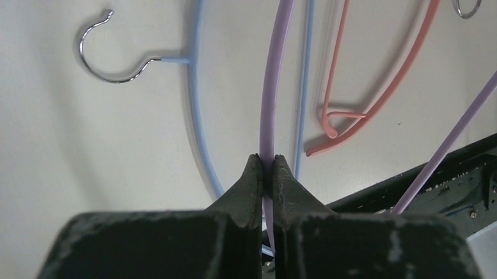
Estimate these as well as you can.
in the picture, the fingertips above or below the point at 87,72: below
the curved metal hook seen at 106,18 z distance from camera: 0.21 m
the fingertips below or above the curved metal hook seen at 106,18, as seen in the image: below
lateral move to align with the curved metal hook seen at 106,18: 0.13 m left
